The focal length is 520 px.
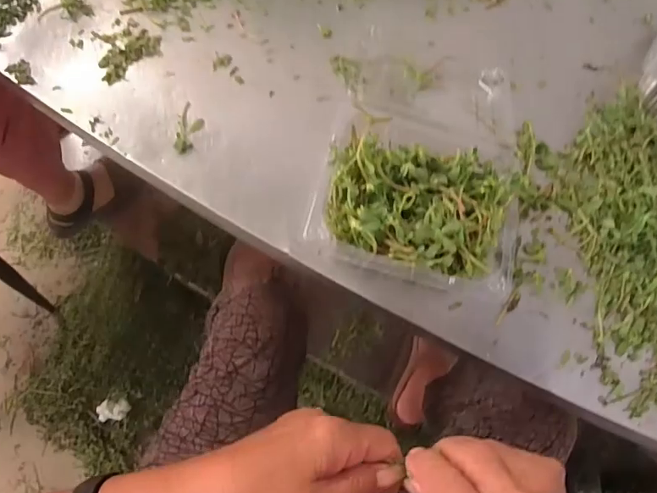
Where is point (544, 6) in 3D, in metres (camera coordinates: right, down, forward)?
(0.235, -0.250, 0.481)

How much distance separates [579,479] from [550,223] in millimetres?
817

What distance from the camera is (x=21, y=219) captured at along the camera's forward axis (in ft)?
3.518

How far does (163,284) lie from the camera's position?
95.2 centimetres

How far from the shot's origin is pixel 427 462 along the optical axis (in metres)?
0.261

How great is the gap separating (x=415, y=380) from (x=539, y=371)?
50.5 cm

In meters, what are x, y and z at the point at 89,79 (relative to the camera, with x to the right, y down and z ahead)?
(-0.188, -0.125, 0.361)

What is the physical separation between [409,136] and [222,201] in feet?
0.489

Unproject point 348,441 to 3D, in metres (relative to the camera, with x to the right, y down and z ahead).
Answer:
(0.010, 0.101, 0.255)

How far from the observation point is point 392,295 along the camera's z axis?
1.137 feet

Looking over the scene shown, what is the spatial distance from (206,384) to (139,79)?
276 millimetres

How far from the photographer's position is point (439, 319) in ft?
1.126

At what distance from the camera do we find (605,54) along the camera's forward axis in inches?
18.42

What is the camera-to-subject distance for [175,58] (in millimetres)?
381

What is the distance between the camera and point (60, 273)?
1048mm

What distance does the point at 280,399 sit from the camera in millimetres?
494
